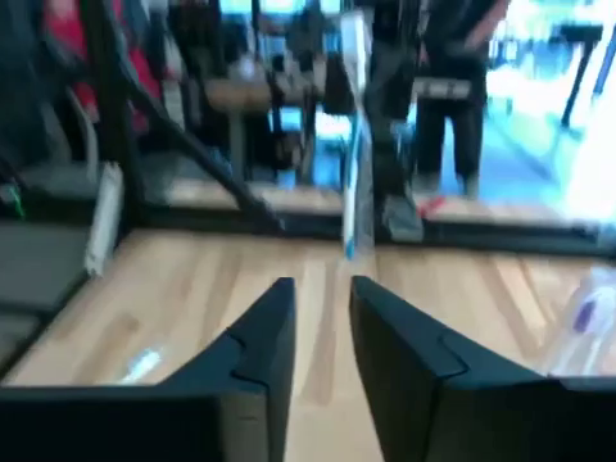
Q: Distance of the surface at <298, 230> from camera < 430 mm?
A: No
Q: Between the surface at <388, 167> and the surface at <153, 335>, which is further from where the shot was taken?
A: The surface at <388, 167>
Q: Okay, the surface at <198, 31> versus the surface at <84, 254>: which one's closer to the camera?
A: The surface at <84, 254>
